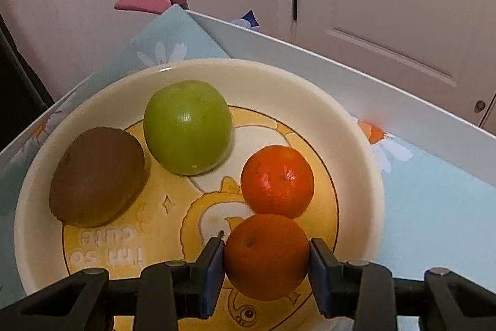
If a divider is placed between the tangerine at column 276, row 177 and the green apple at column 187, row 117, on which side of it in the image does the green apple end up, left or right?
left
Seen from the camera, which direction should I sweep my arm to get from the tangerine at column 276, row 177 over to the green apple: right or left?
left
